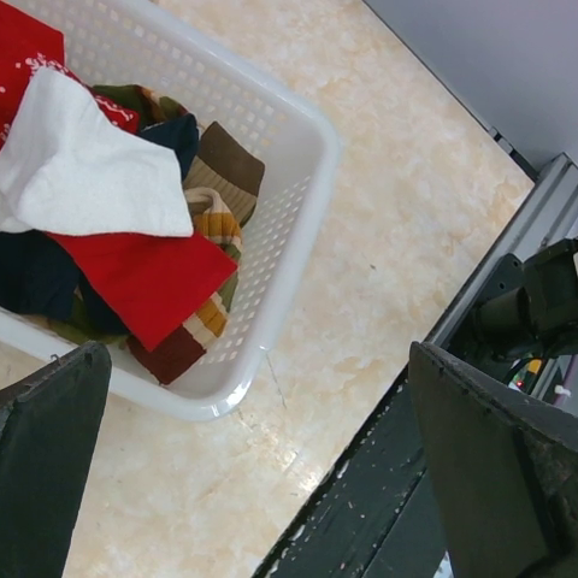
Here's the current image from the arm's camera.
Input: Pushing it away from the image centre, which direction does the red sock at [147, 277] go: left or right?
A) left
B) right
Output: A
Input: If I draw an arrow from the white sock at [81, 175] to the gripper, does it point left or right?
A) right
B) left
Output: A
